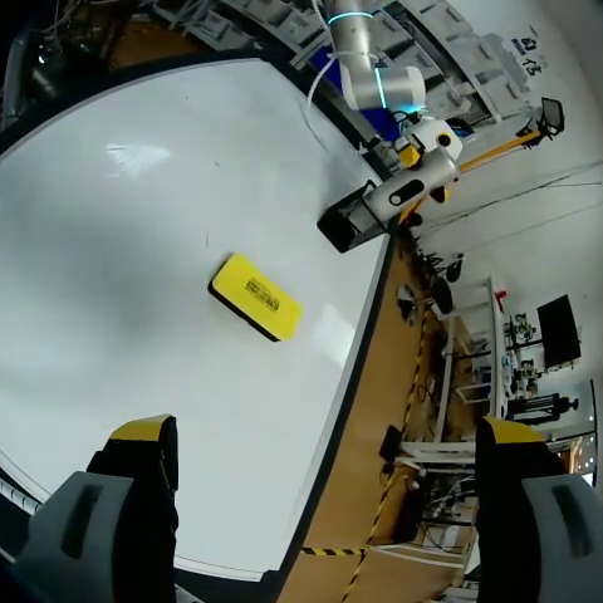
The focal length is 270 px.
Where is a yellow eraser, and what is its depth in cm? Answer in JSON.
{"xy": [251, 295], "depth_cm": 28.5}
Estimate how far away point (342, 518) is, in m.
1.184
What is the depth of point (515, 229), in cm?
215.5
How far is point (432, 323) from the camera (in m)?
2.629
